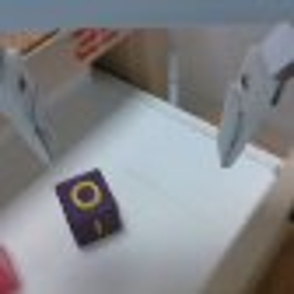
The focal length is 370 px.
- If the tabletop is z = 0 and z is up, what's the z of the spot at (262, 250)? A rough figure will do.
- 6 centimetres
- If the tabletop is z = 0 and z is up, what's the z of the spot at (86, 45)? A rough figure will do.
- 9 centimetres
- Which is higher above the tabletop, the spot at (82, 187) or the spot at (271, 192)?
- the spot at (271, 192)
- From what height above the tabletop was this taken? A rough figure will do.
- 25 centimetres
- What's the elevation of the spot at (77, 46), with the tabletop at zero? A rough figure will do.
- 9 centimetres
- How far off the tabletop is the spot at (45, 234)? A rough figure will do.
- 0 centimetres
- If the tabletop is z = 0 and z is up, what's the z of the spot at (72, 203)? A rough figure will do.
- 3 centimetres
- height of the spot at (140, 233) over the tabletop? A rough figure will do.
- 0 centimetres
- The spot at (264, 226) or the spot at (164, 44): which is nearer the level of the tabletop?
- the spot at (164, 44)
